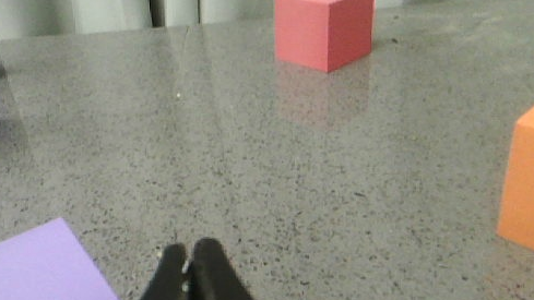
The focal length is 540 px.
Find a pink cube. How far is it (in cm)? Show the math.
Location: (323, 18)
Opposite edges: (275, 26), (371, 26)
Size in pixels = 371 - 275 = 96 px
True size ~ 8.3 cm
Depth = focal length * true size / size in pixels = 540 * 8.3 / 96 = 46.7 cm
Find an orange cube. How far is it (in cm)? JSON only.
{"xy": [520, 225], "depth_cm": 25.2}
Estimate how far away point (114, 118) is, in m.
0.426
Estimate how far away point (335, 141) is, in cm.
35.9
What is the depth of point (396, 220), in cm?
28.0
